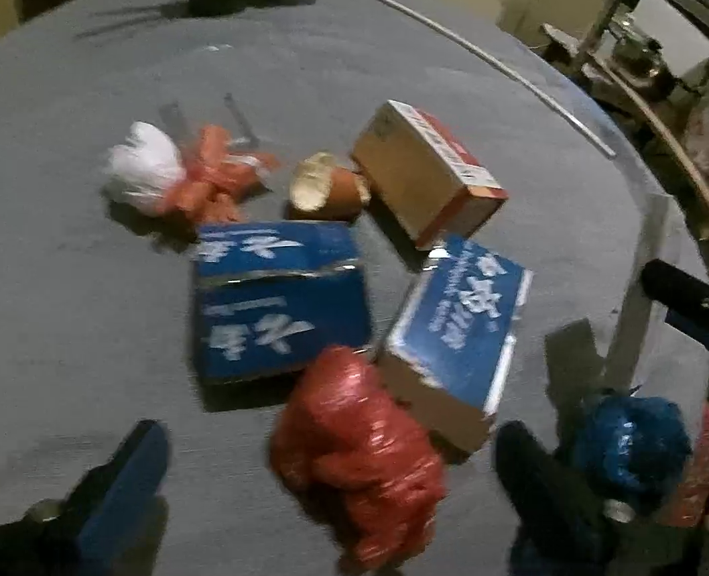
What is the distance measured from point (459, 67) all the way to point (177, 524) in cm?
48.5

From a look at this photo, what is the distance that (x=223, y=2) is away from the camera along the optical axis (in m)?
0.363

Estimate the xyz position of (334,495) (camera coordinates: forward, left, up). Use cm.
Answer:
(16.1, 0.8, -8.9)

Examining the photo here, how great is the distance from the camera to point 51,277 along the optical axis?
0.178 metres

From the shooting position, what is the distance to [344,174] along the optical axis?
218mm

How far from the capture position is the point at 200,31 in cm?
34.5

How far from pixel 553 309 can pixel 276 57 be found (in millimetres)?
316

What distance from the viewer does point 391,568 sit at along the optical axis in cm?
14.8

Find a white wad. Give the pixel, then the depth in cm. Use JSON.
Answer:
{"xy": [145, 168], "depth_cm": 18.8}

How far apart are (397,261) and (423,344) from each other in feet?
0.261

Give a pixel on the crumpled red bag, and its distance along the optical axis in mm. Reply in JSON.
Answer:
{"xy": [362, 472], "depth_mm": 133}

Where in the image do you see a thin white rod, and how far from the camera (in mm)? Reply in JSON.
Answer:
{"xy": [464, 43], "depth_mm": 460}

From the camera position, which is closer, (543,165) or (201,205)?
(201,205)

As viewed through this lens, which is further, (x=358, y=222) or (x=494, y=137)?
(x=494, y=137)

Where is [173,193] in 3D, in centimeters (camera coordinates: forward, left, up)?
(19.3, 9.2, 5.0)

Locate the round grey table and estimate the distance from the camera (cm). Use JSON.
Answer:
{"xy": [27, 320], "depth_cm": 16.2}

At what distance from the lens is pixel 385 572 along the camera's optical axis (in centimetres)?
14.7

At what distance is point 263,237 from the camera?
6.89 inches

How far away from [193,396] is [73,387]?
0.197ft

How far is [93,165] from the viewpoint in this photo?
22.4 centimetres

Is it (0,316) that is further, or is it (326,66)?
(326,66)
